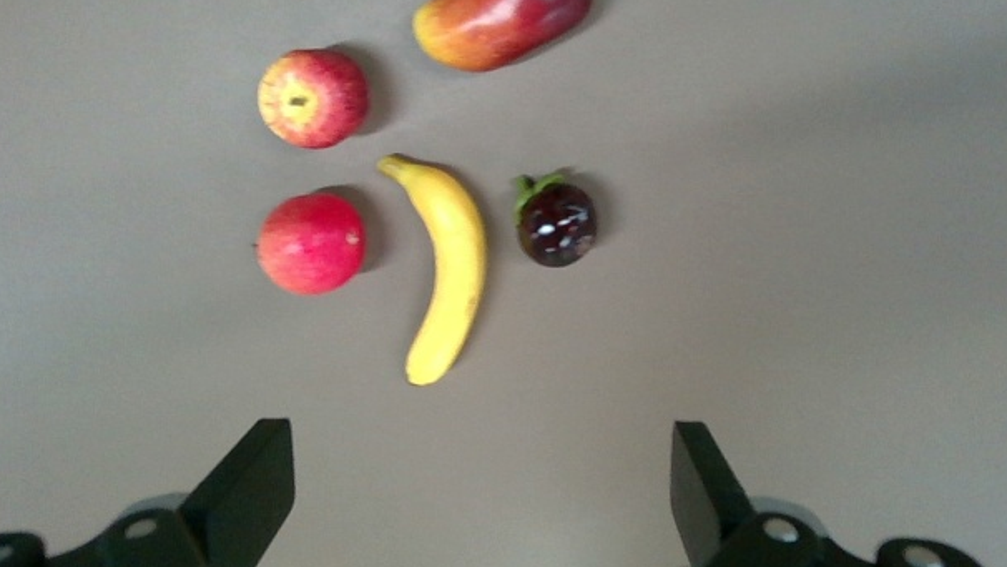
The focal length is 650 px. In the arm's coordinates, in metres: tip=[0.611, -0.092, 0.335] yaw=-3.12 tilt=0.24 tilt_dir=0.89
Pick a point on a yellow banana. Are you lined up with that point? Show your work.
Yellow banana: at (444, 205)
Going straight down, the gripper lands at: (574, 184)
Error right in the picture ≈ -0.094 m
Error up in the picture ≈ -0.017 m
Picture right, in the arm's axes = (cos(yaw), sin(yaw)) = (cos(-3.12), sin(-3.12)) = (-1.000, -0.022)
Picture up, in the arm's axes = (-sin(yaw), cos(yaw)) = (0.022, -1.000)
Move = error right * picture right + error up * picture up = -0.094 * (-1.000, -0.022) + (-0.017) * (0.022, -1.000) = (0.094, 0.019) m
Target = tip + move = (0.611, -0.092) + (0.094, 0.019) = (0.705, -0.073) m
Length of the move = sqrt(0.094^2 + 0.019^2) = 0.096 m
Lined up (within 0.02 m)? 0.096 >= 0.02, so no
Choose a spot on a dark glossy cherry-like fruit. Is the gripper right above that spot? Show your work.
Dark glossy cherry-like fruit: at (555, 212)
Going straight down, the gripper lands at: (574, 184)
Error right in the picture ≈ -0.011 m
Error up in the picture ≈ -0.016 m
Picture right, in the arm's axes = (cos(yaw), sin(yaw)) = (cos(-3.12), sin(-3.12)) = (-1.000, -0.022)
Picture up, in the arm's axes = (-sin(yaw), cos(yaw)) = (0.022, -1.000)
Move = error right * picture right + error up * picture up = -0.011 * (-1.000, -0.022) + (-0.016) * (0.022, -1.000) = (0.011, 0.016) m
Target = tip + move = (0.611, -0.092) + (0.011, 0.016) = (0.622, -0.076) m
Length of the move = sqrt(0.011^2 + 0.016^2) = 0.019 m
Lined up (within 0.02 m)? 0.019 < 0.02, so yes
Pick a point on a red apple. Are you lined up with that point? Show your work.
Red apple: at (311, 238)
Going straight down, the gripper lands at: (574, 184)
Error right in the picture ≈ -0.186 m
Error up in the picture ≈ -0.036 m
Picture right, in the arm's axes = (cos(yaw), sin(yaw)) = (cos(-3.12), sin(-3.12)) = (-1.000, -0.022)
Picture up, in the arm's axes = (-sin(yaw), cos(yaw)) = (0.022, -1.000)
Move = error right * picture right + error up * picture up = -0.186 * (-1.000, -0.022) + (-0.036) * (0.022, -1.000) = (0.185, 0.040) m
Target = tip + move = (0.611, -0.092) + (0.185, 0.040) = (0.796, -0.052) m
Length of the move = sqrt(0.185^2 + 0.040^2) = 0.189 m
Lined up (within 0.02 m)? 0.189 >= 0.02, so no
